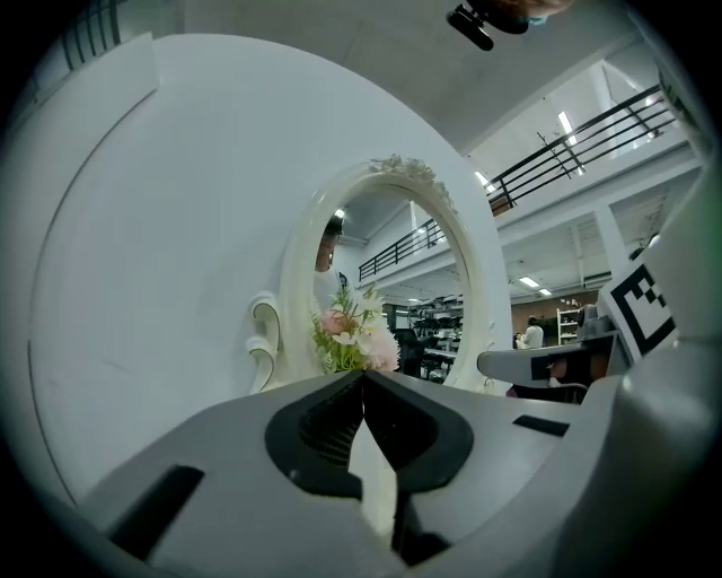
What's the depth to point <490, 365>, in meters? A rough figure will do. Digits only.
0.14
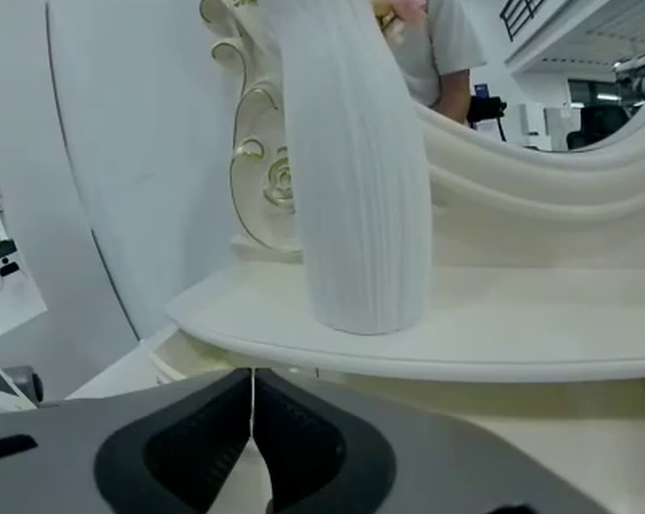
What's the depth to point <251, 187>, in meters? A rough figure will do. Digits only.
0.26
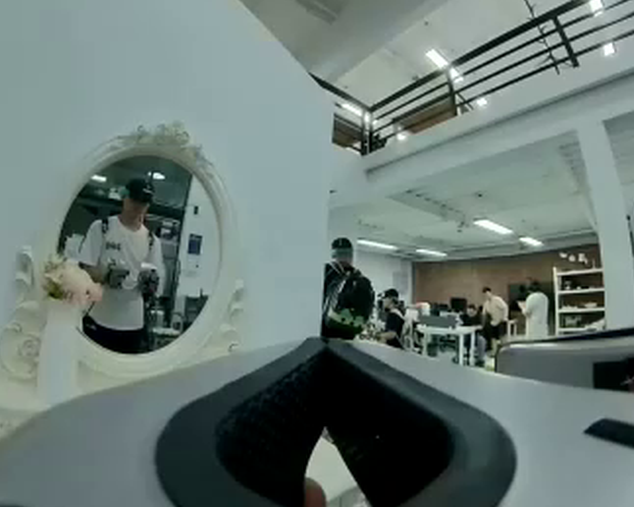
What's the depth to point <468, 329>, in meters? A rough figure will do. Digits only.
4.91
